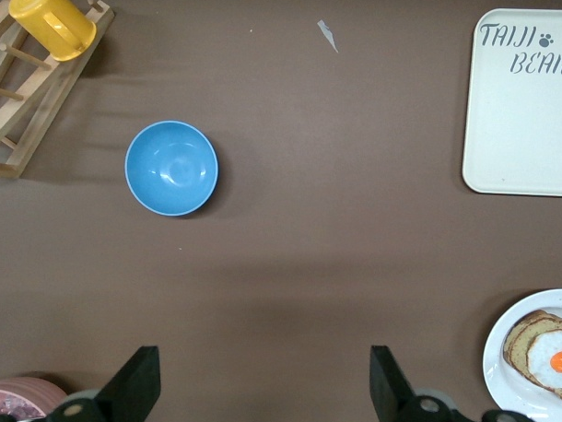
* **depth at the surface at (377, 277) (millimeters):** 551
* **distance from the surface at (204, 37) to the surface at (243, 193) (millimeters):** 242
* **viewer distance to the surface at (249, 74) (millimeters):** 545
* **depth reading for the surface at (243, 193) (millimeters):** 556
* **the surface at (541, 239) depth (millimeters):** 532
